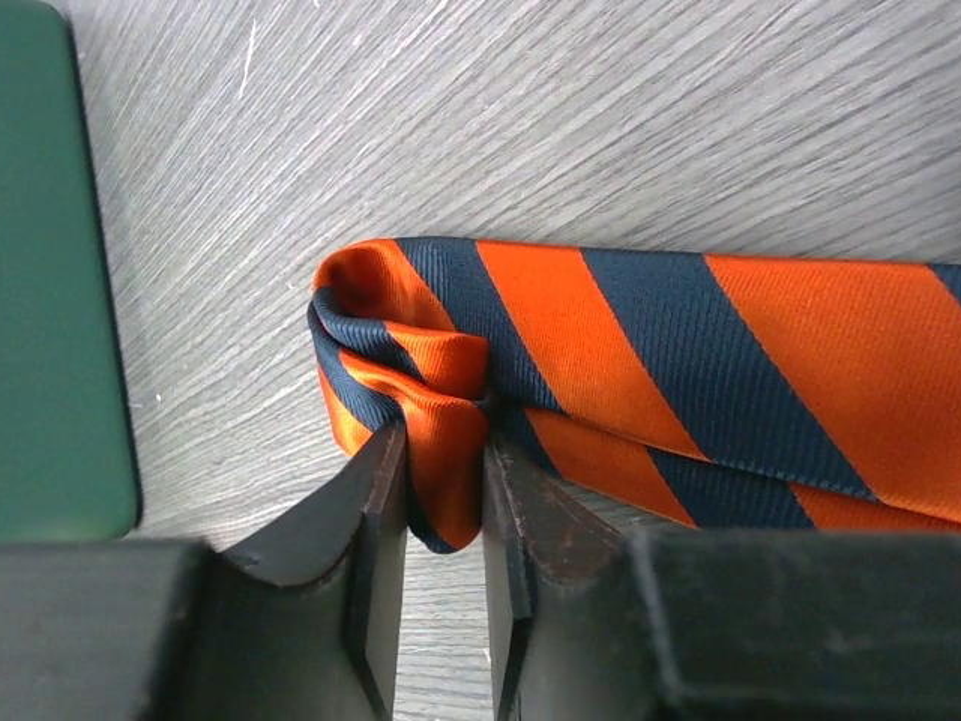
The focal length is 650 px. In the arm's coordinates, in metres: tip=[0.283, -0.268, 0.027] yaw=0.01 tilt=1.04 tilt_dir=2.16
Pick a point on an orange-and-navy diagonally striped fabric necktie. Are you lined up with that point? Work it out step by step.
Orange-and-navy diagonally striped fabric necktie: pixel (747, 391)
Spot straight below the gripper: (481, 433)
Gap right in the image ≈ 0.066 m
Gap up in the image ≈ 0.016 m
Image right, in the arm's axes = (cos(yaw), sin(yaw)) = (cos(0.01), sin(0.01)) = (1.000, 0.010)
Image up, in the arm's axes = (-sin(yaw), cos(yaw)) = (-0.010, 1.000)
Move = gap right · image right + gap up · image up = 0.066 · (1.000, 0.010) + 0.016 · (-0.010, 1.000) = (0.066, 0.017) m
Goal = tip + move = (0.283, -0.268) + (0.066, 0.017) = (0.349, -0.251) m
Distance to move = √(0.066² + 0.017²) = 0.068 m
Lined up (within 0.02 m)? 0.068 ≥ 0.02, so no
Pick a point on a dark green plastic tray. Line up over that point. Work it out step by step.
Dark green plastic tray: pixel (5, 428)
Spot straight below the gripper: (481, 433)
Gap right in the image ≈ -0.233 m
Gap up in the image ≈ -0.021 m
Image right, in the arm's axes = (cos(yaw), sin(yaw)) = (cos(0.01), sin(0.01)) = (1.000, 0.010)
Image up, in the arm's axes = (-sin(yaw), cos(yaw)) = (-0.010, 1.000)
Move = gap right · image right + gap up · image up = -0.233 · (1.000, 0.010) + (-0.021) · (-0.010, 1.000) = (-0.233, -0.023) m
Goal = tip + move = (0.283, -0.268) + (-0.233, -0.023) = (0.050, -0.291) m
Distance to move = √((-0.233)² + (-0.023)²) = 0.234 m
Lined up before the move (within 0.02 m)? 0.234 ≥ 0.02, so no
